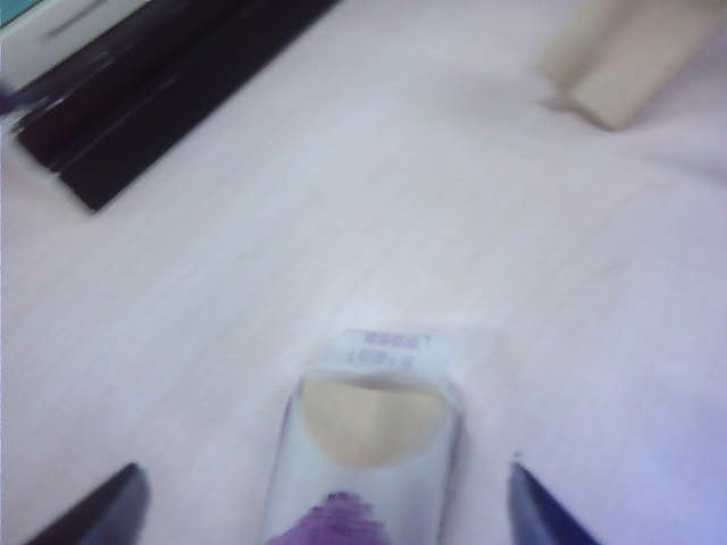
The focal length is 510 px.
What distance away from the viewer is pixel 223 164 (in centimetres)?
26.1

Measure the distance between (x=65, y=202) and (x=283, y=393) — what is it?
16.6 cm

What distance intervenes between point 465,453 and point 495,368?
0.03 metres

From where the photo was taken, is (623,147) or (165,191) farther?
(165,191)

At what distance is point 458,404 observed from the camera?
0.18 metres

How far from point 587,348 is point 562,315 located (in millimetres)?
15

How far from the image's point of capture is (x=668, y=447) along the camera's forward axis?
0.16 m

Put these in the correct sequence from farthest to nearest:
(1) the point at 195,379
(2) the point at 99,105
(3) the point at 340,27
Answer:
(3) the point at 340,27 → (2) the point at 99,105 → (1) the point at 195,379

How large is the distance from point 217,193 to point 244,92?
7.4 cm

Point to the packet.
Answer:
(369, 436)

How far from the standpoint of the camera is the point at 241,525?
16.7 cm

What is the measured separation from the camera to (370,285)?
20.8cm

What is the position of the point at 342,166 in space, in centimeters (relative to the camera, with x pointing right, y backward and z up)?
(-1.5, -24.7, 5.2)

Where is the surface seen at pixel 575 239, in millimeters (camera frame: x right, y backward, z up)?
(80, -205, 14)

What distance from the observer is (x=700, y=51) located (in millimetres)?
250

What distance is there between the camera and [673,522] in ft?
0.49

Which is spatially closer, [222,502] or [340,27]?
[222,502]

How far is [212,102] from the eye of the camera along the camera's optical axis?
0.933ft
